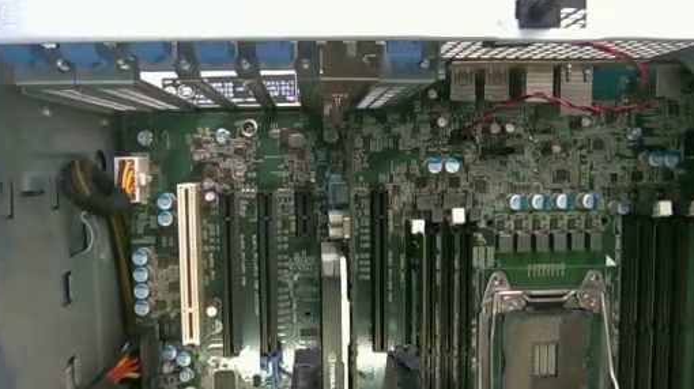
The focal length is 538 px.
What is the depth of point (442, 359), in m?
0.301
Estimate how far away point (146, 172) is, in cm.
28.1
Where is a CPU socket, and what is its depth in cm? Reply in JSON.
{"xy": [547, 358], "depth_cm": 30.4}
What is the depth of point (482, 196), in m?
0.297
